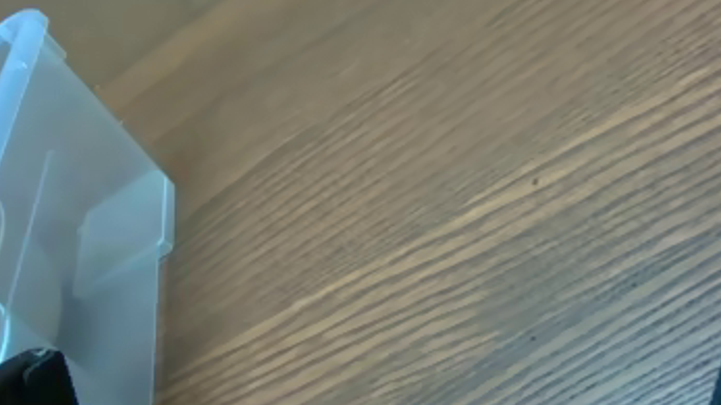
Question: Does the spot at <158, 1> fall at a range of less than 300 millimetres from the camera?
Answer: no

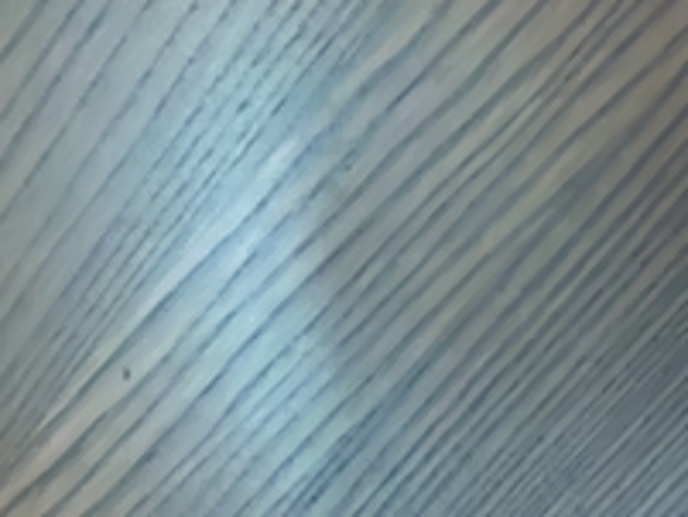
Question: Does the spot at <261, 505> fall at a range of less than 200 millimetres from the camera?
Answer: no

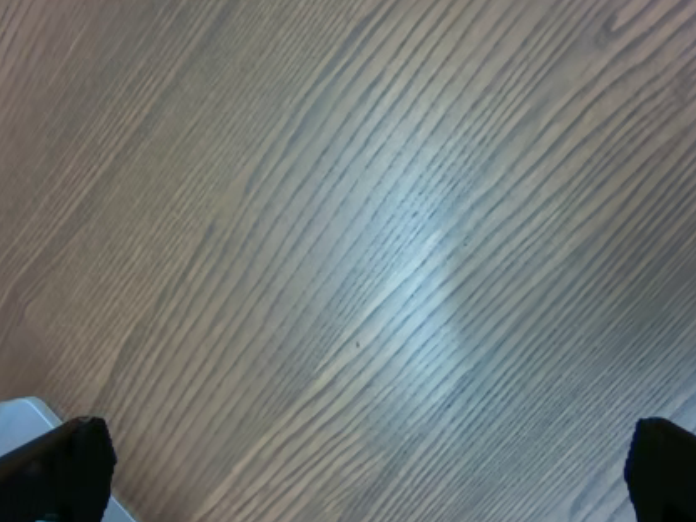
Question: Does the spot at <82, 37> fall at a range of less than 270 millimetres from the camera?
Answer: no

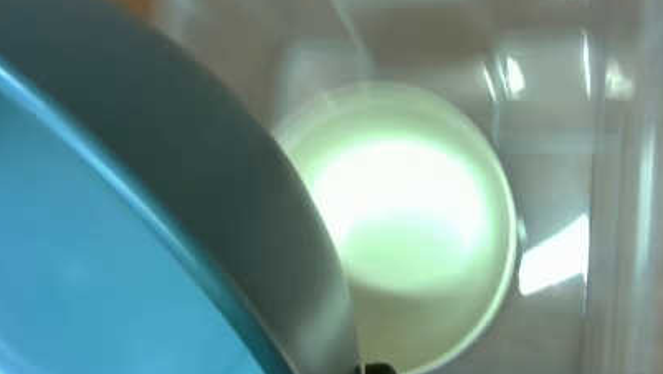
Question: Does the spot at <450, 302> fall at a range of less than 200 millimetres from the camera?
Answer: no

